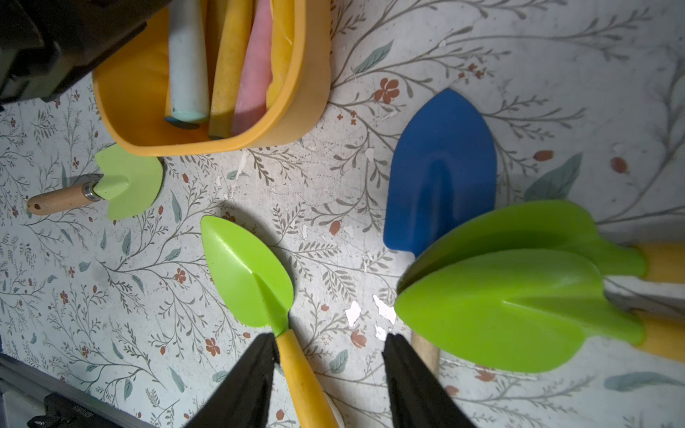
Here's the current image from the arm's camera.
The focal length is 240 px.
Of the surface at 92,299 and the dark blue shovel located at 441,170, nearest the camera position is the dark blue shovel located at 441,170.
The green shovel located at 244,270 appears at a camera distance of 8.3in.
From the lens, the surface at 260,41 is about 6.5in away.
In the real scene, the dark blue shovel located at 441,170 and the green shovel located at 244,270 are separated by 6.8in, point to point.
